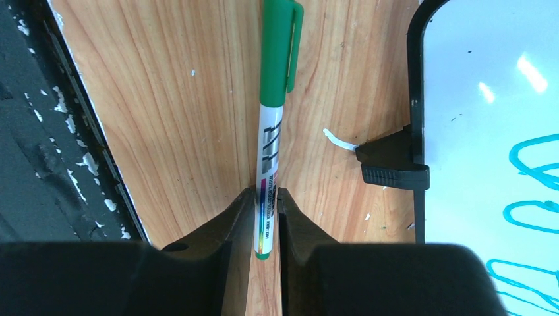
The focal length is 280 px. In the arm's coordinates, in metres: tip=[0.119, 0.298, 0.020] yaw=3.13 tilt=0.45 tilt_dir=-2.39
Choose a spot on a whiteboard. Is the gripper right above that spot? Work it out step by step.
Whiteboard: at (492, 37)
Going straight down, the gripper lands at: (265, 193)
Gap right in the picture ≈ 0.064 m
Gap up in the picture ≈ 0.080 m
Picture right, in the arm's axes = (cos(yaw), sin(yaw)) = (cos(3.13), sin(3.13)) = (-1.000, 0.012)
Picture up, in the arm's axes = (-sin(yaw), cos(yaw)) = (-0.012, -1.000)
Move = gap right × picture right + gap up × picture up = 0.064 × (-1.000, 0.012) + 0.080 × (-0.012, -1.000) = (-0.065, -0.079) m
Target = tip + move = (0.119, 0.298) + (-0.065, -0.079) = (0.054, 0.219) m
Length of the move = √((-0.065)² + (-0.079)²) = 0.102 m
Lined up (within 0.02 m)? 0.102 ≥ 0.02, so no
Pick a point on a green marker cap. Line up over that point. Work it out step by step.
Green marker cap: at (282, 12)
Going straight down, the gripper lands at: (265, 193)
Gap right in the picture ≈ 0.005 m
Gap up in the picture ≈ 0.085 m
Picture right, in the arm's axes = (cos(yaw), sin(yaw)) = (cos(3.13), sin(3.13)) = (-1.000, 0.012)
Picture up, in the arm's axes = (-sin(yaw), cos(yaw)) = (-0.012, -1.000)
Move = gap right × picture right + gap up × picture up = 0.005 × (-1.000, 0.012) + 0.085 × (-0.012, -1.000) = (-0.006, -0.085) m
Target = tip + move = (0.119, 0.298) + (-0.006, -0.085) = (0.113, 0.213) m
Length of the move = √((-0.006)² + (-0.085)²) = 0.085 m
Lined up to begin with (within 0.02 m)? 0.085 ≥ 0.02, so no
